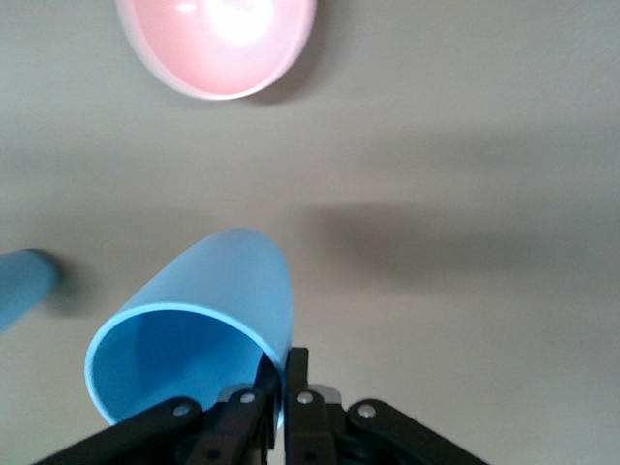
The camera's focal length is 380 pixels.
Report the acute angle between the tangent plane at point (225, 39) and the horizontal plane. around 13°
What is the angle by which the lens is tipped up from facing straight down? around 22°
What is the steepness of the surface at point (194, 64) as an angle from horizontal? around 50°
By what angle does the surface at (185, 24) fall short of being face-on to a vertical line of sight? around 39°
